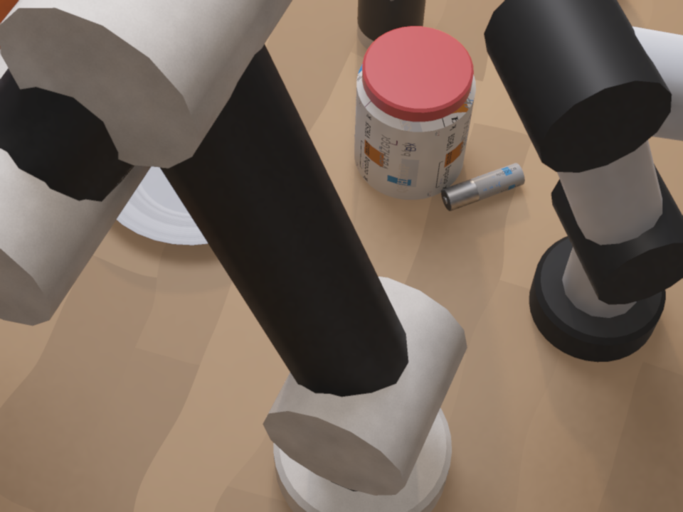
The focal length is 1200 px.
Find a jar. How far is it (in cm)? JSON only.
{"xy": [413, 112], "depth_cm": 85.0}
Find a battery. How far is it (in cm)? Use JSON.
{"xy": [482, 186], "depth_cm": 93.2}
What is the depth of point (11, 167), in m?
0.518
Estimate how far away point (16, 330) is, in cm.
88.1
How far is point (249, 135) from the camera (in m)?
0.528
